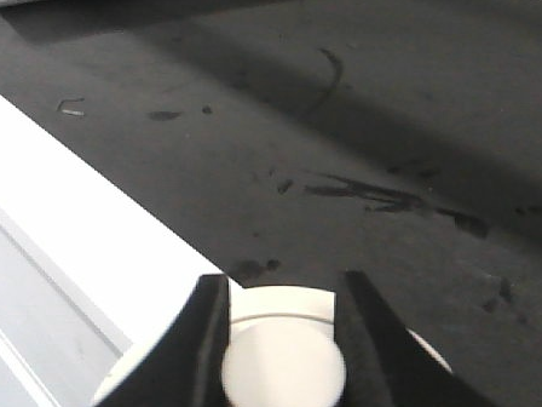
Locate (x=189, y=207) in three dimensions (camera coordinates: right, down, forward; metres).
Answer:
(-0.055, 0.003, 0.405)

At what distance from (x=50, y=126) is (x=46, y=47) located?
161 mm

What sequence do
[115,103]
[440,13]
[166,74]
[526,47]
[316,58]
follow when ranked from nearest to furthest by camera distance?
[115,103] → [166,74] → [316,58] → [526,47] → [440,13]

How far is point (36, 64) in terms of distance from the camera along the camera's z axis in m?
0.566

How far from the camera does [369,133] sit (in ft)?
1.648

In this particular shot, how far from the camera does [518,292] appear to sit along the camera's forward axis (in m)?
0.360

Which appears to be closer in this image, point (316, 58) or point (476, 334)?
point (476, 334)

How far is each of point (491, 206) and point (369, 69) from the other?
0.237 meters

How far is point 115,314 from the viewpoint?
307mm

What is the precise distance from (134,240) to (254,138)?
16.8 cm

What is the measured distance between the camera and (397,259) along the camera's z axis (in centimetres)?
37.6

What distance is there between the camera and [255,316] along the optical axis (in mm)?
133

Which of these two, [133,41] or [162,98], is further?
[133,41]

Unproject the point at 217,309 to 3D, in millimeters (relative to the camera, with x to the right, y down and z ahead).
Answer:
(-10, 19, 110)

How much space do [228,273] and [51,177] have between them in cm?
13.5

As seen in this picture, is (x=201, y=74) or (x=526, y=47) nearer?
(x=201, y=74)

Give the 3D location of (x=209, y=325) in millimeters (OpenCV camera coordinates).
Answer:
(-10, 21, 103)

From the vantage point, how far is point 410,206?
0.422 meters

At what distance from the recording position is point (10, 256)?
406 millimetres

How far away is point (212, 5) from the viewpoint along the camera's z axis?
736mm

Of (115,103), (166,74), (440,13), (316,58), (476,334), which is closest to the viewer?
(476,334)

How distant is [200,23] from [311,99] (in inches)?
8.40

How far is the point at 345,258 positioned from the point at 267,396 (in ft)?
0.905
